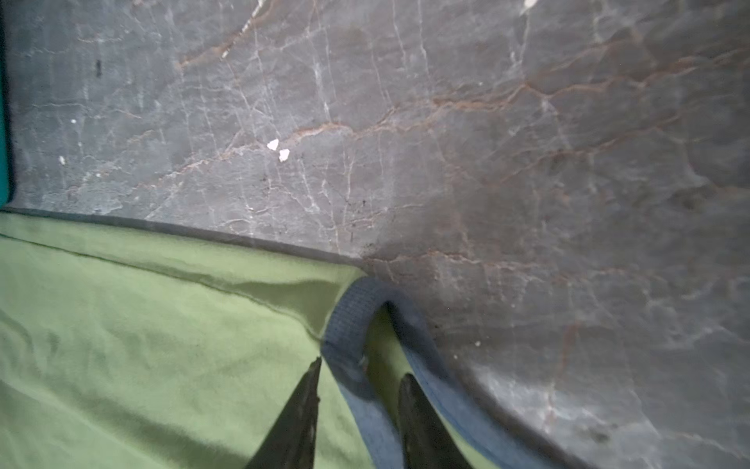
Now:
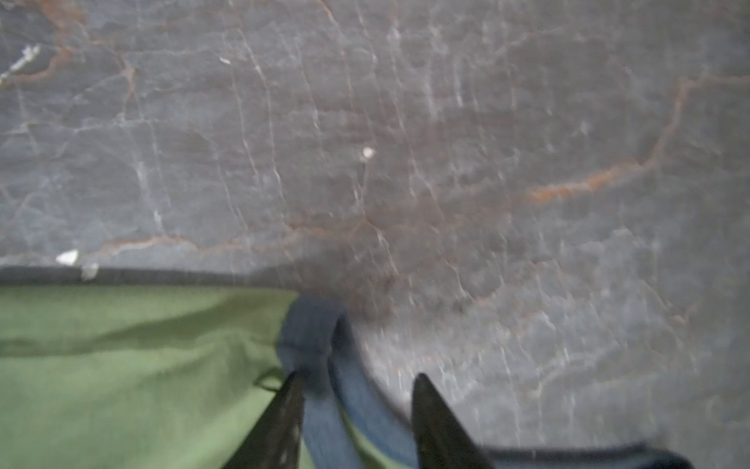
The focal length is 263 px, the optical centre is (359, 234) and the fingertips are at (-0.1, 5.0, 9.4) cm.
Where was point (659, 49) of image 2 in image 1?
out of view
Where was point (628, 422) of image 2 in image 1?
out of view
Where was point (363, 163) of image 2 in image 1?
[524, 16]
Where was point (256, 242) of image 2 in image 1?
[402, 122]
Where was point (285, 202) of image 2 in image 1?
[431, 78]
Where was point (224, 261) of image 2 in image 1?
[374, 142]
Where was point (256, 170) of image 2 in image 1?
[404, 51]
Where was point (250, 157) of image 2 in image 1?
[399, 39]
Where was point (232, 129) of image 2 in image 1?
[384, 16]
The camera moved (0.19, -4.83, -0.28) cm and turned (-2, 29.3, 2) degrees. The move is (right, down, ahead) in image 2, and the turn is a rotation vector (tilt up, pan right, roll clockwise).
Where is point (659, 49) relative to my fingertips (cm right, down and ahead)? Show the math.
In image 1: out of view, so can't triangulate
Depth: about 13.1 cm
Right of the camera: about 14.9 cm
Down from the camera: about -8.6 cm
From the fingertips = (right, down, depth) - fingertips = (14.9, -8.6, 13.1) - (-0.1, 5.0, 9.4) = (15.0, -13.6, 3.7) cm
Is that point where the fingertips would close? no
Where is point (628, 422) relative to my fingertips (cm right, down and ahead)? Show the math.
In image 1: out of view, so can't triangulate
Depth: about 15.7 cm
Right of the camera: about 16.1 cm
Down from the camera: about 10.5 cm
From the fingertips = (right, down, depth) - fingertips = (16.1, 10.5, 15.7) - (-0.1, 5.0, 9.4) = (16.2, 5.5, 6.3) cm
Is that point where the fingertips would close? no
